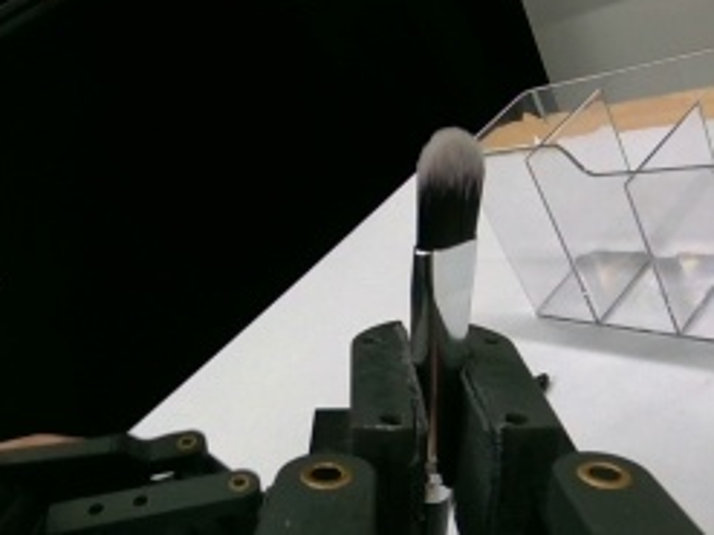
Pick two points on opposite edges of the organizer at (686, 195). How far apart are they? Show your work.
True span ≈ 11.5 cm
Edges: (639, 68), (679, 334)
Apparent span = √((679 - 639)² + (334 - 68)²) = 269 px
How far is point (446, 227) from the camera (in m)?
0.083
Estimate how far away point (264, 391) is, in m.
0.435
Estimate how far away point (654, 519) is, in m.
0.063
